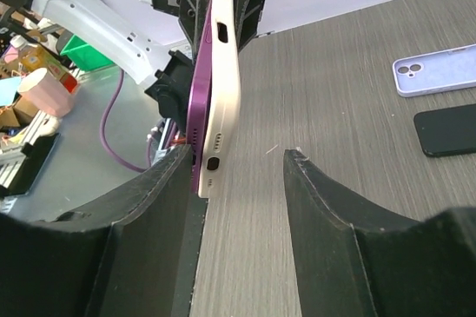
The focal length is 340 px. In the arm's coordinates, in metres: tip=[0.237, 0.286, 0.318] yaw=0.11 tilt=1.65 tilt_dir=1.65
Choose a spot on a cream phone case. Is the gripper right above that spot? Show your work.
Cream phone case: pixel (221, 129)
Going straight down, the gripper lands at: (236, 155)
Offset right in the image ≈ 0.000 m
Offset up in the image ≈ 0.001 m
Image right, in the arm's axes = (cos(yaw), sin(yaw)) = (cos(0.11), sin(0.11)) = (0.994, 0.110)
Image up, in the arm's axes = (-sin(yaw), cos(yaw)) = (-0.110, 0.994)
Move = offset right × image right + offset up × image up = 0.000 × (0.994, 0.110) + 0.001 × (-0.110, 0.994) = (0.000, 0.001) m
New position = tip + move = (0.237, 0.286) + (0.000, 0.001) = (0.237, 0.287) m
Distance to move = √(0.000² + 0.001²) = 0.001 m
Lined up (within 0.02 m)? 0.001 < 0.02, so yes
